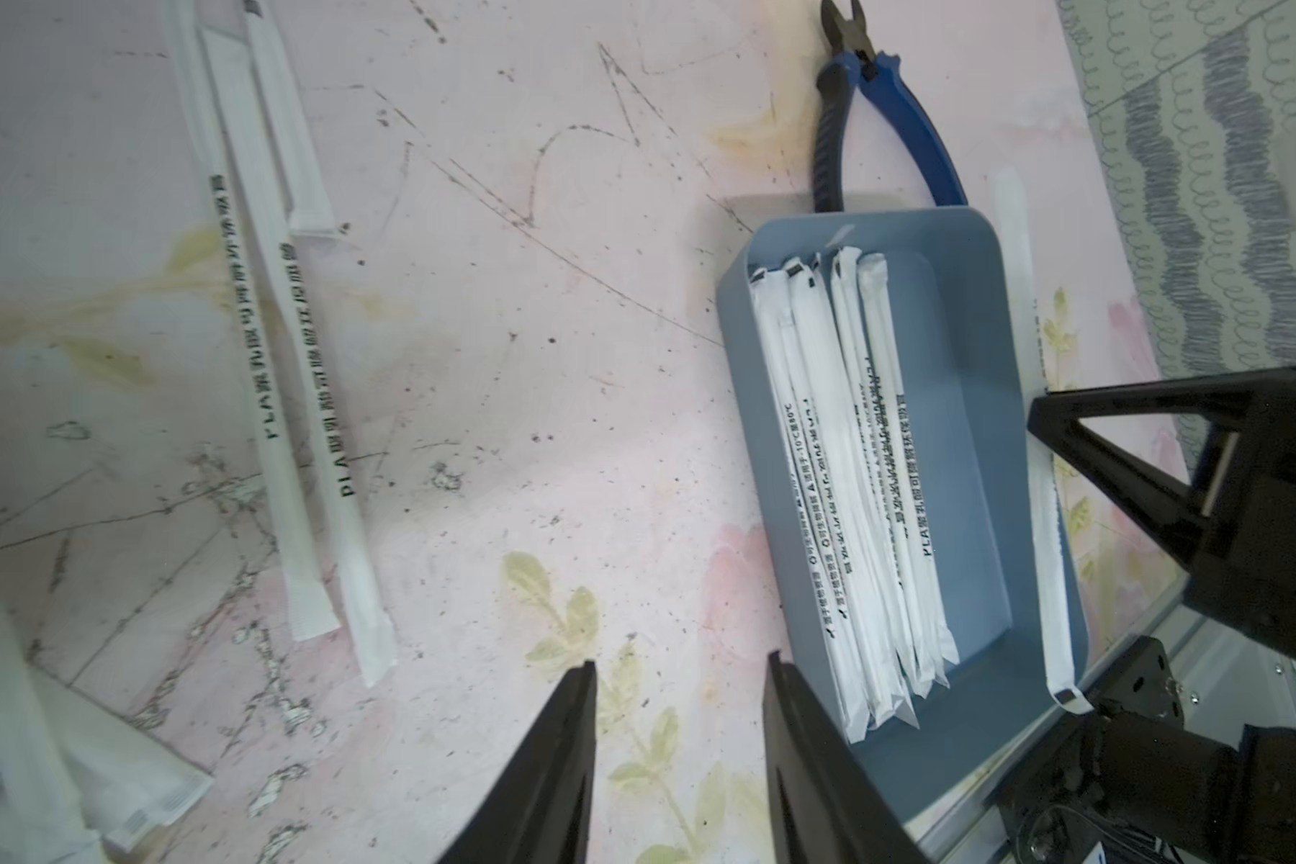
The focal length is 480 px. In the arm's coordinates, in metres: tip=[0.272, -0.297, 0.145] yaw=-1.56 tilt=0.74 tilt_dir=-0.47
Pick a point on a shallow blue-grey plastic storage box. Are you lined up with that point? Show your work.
Shallow blue-grey plastic storage box: at (947, 292)
Spot straight below the gripper: (569, 596)
Gap right in the image: about 0.234 m
Gap up in the image: about 0.166 m
Image right, in the arm's axes = (cos(yaw), sin(yaw)) = (cos(-1.56), sin(-1.56)) = (0.011, -1.000)
Image up, in the arm's axes = (-sin(yaw), cos(yaw)) = (1.000, 0.011)
Move = gap right * image right + gap up * image up = 0.234 * (0.011, -1.000) + 0.166 * (1.000, 0.011) = (0.169, -0.232) m
New position = tip + move = (0.272, -0.297) + (0.169, -0.232) = (0.441, -0.529) m
Distance to move = sqrt(0.169^2 + (-0.232)^2) = 0.287 m
Lined up (within 0.02 m)? 0.287 >= 0.02, so no
